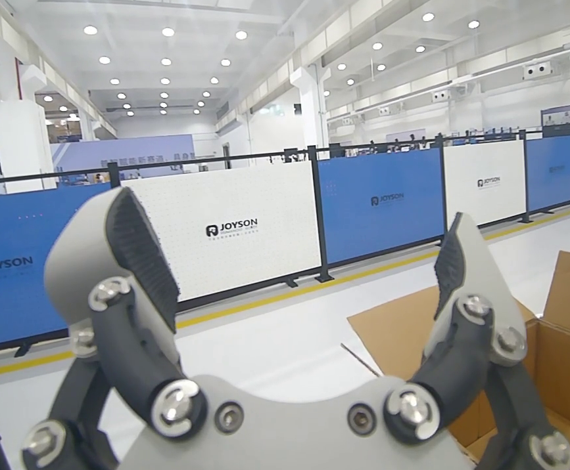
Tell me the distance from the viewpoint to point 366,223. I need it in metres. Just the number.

2.849

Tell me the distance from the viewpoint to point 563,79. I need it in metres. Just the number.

5.909

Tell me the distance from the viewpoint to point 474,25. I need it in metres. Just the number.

6.607

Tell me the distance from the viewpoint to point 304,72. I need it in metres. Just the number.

7.368

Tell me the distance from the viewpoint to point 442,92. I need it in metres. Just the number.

7.712

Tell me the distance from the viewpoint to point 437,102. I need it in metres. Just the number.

7.806

